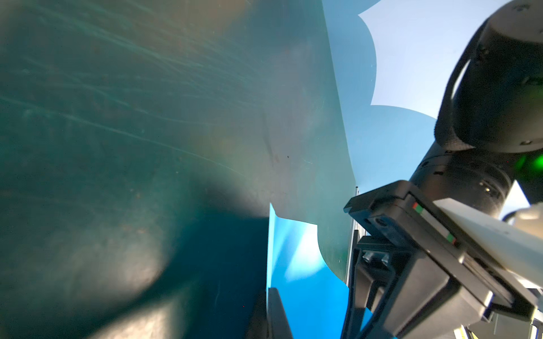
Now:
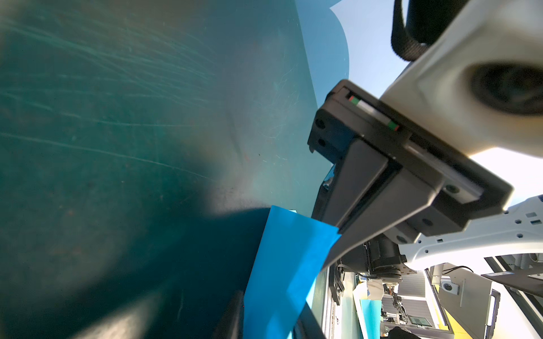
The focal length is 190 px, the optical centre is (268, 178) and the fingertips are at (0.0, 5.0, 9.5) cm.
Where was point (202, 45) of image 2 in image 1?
[243, 51]
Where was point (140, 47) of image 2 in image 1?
[195, 53]
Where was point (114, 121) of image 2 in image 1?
[173, 118]
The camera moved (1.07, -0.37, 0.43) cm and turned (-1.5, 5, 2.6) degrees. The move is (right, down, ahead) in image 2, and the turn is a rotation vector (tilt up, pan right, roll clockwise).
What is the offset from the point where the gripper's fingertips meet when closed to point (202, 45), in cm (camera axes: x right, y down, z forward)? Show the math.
Same point in image 1: (243, 51)
Lens distortion: small
Corrected for the turn = (243, 51) rotated by (1.5, -5, -2.6) degrees = (219, 43)
Shift in x = 219 - 202 = 17 px
Pixels from centre = 219 - 268 = -49 px
Depth = (focal length · move right - pixels from centre · move ahead) / shift = (190 · 1.07 - (-49) · 0.43) / 17 = (203.3 - (-21.07)) / 17 = 224.37 / 17 = 13.2 cm
Right of the camera ≈ -4.6 cm
Down from the camera ≈ -8.7 cm
Offset = (right, down, depth) - fingertips = (-4.6, -8.7, 13.2) - (0.0, 5.0, 9.5) = (-4.6, -13.7, 3.7) cm
Is that point where the fingertips would close? no
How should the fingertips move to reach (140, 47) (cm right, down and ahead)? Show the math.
Same point in image 1: (195, 53)
Lens distortion: small
Corrected for the turn = (195, 53) rotated by (1.5, -5, -2.6) degrees = (168, 45)
Shift in x = 168 - 140 = 28 px
Pixels from centre = 168 - 268 = -100 px
Depth = (focal length · move right - pixels from centre · move ahead) / shift = (190 · 1.07 - (-100) · 0.43) / 28 = (203.3 - (-43)) / 28 = 246.3 / 28 = 8.8 cm
Right of the camera ≈ -5.9 cm
Down from the camera ≈ -5.7 cm
Offset = (right, down, depth) - fingertips = (-5.9, -5.7, 8.8) - (0.0, 5.0, 9.5) = (-5.9, -10.7, -0.7) cm
Is that point where the fingertips would close? no
